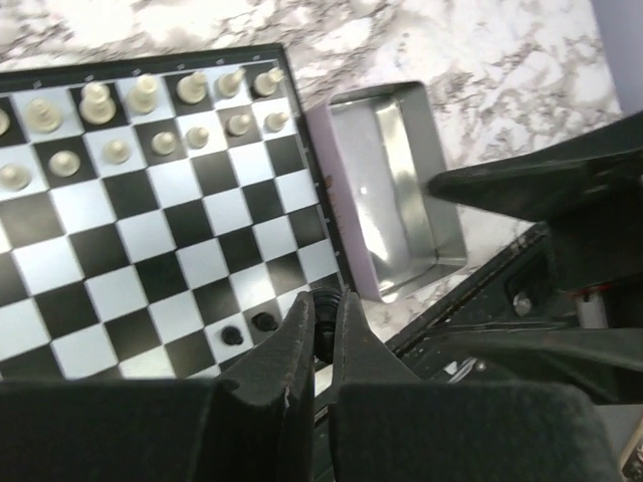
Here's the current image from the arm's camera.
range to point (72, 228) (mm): 306
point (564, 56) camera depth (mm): 585
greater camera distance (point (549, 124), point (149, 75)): point (549, 124)
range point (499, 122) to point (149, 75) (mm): 398
